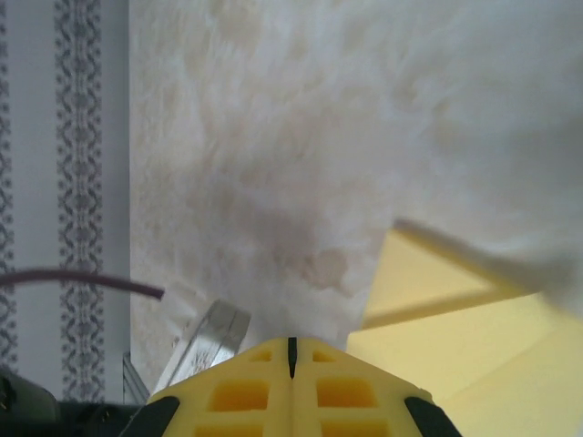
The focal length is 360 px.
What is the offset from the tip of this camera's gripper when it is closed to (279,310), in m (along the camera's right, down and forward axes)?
(-0.010, 0.030, 0.170)

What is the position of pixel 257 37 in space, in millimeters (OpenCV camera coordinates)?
(-27, -144, 277)

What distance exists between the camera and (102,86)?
2.105 ft

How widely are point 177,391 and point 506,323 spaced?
12.8 centimetres

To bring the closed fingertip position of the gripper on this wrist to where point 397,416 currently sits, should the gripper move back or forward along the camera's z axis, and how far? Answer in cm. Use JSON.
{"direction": "back", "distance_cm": 3.6}

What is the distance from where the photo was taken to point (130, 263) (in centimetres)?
63.2

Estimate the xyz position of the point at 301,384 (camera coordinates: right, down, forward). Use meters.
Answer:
(0.002, 0.031, 0.068)

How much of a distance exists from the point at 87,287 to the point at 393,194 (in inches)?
25.78

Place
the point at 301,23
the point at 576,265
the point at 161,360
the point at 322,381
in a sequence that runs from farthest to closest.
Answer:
1. the point at 161,360
2. the point at 301,23
3. the point at 576,265
4. the point at 322,381

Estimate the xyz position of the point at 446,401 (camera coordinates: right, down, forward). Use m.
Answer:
(0.070, 0.081, 0.159)

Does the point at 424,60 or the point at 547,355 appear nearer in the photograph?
the point at 547,355

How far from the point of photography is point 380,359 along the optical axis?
0.188 metres

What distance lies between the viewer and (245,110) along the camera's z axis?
0.967 feet

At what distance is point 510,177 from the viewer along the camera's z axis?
13.6 centimetres

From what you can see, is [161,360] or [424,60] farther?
[161,360]

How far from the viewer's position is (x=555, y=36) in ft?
0.404

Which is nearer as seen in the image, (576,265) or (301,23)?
(576,265)

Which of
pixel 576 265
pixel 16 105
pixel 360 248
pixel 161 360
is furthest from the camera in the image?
pixel 16 105

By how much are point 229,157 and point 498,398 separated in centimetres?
26.1

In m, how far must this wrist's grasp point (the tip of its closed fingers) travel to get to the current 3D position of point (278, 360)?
0.018

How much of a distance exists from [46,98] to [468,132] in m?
0.683

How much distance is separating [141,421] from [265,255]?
0.720 feet

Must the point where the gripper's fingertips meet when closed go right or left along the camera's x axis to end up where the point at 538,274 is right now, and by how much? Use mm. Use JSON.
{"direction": "right", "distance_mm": 89}

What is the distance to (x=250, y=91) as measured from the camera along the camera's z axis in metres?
0.287

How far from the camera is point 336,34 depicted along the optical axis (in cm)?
20.8

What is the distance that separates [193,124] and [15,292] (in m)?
0.469

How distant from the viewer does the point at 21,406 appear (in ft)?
0.519
